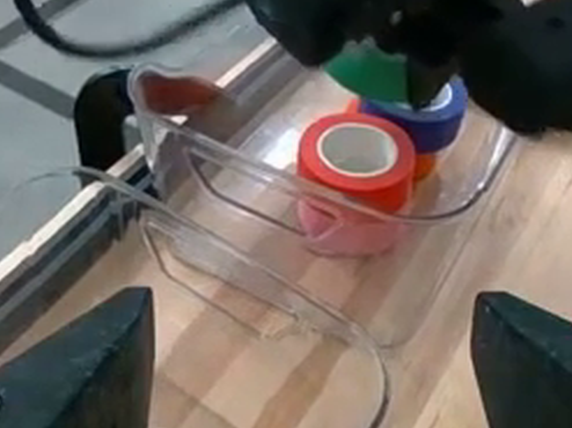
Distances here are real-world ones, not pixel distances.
point-to-point distance point <543, 207>–point <492, 202>: 31 millimeters
extra depth of point <543, 207> over point <445, 42>: 145 millimeters
line length point <531, 33> to point <427, 158>: 166 millimeters
depth reading for point <492, 126>: 507 millimeters
point <531, 33>-to-point <492, 202> depth gap: 169 millimeters
distance between point <473, 176> and point <445, 42>: 174 millimeters
